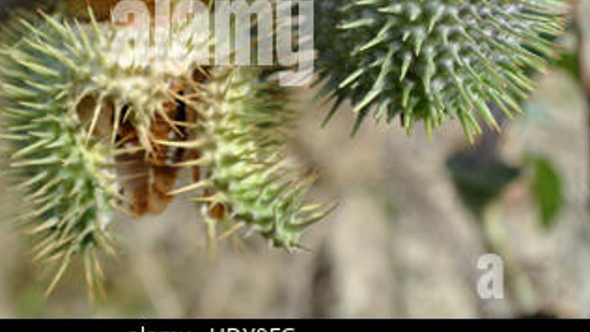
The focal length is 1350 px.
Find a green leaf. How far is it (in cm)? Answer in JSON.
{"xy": [546, 189], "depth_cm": 29.0}
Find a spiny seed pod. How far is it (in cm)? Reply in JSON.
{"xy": [137, 135], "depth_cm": 18.5}
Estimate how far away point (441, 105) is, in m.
0.173
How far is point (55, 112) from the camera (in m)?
0.177
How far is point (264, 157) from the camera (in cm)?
18.0
